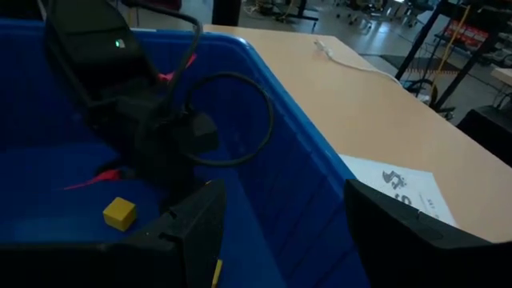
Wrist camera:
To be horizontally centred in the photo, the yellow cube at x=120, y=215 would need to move right.
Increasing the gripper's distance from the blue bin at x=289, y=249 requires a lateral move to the left.
